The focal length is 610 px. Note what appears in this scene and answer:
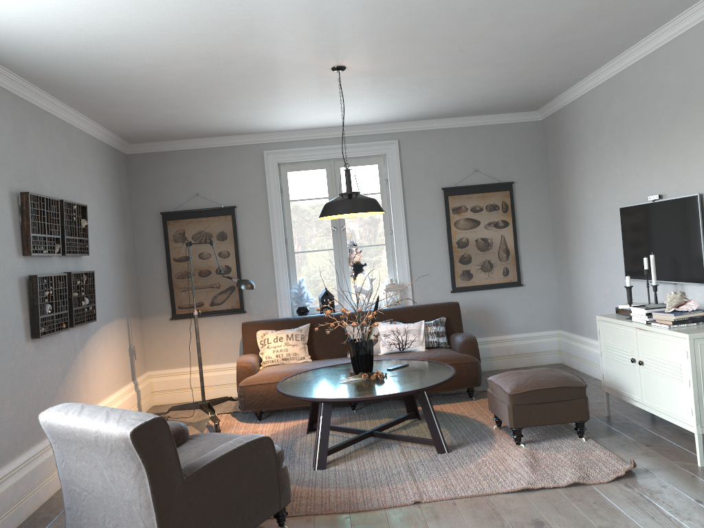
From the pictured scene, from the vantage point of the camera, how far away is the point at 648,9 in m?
3.82

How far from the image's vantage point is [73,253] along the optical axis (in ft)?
15.3

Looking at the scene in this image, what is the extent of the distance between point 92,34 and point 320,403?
2.62 meters

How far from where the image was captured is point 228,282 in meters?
6.43

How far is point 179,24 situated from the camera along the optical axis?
3.37 metres

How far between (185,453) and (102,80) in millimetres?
2606

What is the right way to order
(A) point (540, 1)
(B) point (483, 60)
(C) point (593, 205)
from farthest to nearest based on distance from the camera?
1. (C) point (593, 205)
2. (B) point (483, 60)
3. (A) point (540, 1)

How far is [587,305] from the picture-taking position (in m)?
5.93

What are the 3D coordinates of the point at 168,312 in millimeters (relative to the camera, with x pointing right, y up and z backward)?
(-1939, -553, -6429)

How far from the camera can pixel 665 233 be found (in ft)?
14.5

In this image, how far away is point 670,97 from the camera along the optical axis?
4276 mm

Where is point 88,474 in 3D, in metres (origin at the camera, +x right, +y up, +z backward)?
(-1.18, -0.96, -2.73)

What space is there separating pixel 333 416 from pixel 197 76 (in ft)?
9.68

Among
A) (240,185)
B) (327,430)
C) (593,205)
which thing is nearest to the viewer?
(327,430)

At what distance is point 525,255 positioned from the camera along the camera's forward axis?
21.8ft

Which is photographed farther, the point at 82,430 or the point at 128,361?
the point at 128,361

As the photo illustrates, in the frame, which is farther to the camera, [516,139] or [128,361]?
[516,139]

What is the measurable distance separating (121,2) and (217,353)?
13.5ft

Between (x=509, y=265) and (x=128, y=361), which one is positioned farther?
(x=509, y=265)

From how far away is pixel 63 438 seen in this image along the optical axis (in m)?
2.77

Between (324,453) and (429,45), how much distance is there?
280cm

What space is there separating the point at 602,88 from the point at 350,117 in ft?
7.60

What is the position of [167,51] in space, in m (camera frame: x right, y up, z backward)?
(-1.14, 1.29, -3.78)
